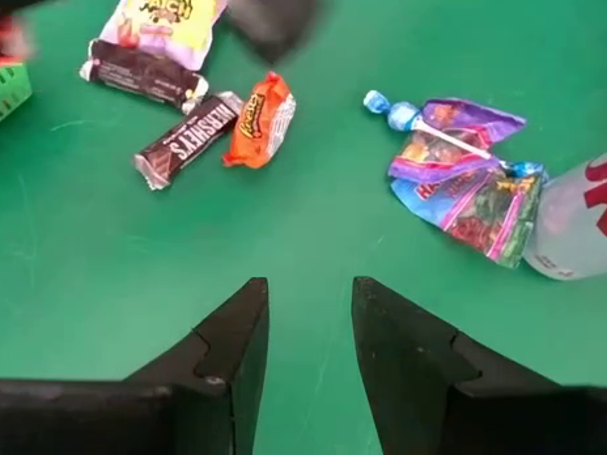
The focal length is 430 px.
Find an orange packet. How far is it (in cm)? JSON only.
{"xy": [268, 110], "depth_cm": 28.8}
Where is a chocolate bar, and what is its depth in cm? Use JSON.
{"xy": [181, 145], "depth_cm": 28.4}
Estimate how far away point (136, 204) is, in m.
0.279
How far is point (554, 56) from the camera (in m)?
0.351
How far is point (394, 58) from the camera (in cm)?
33.5
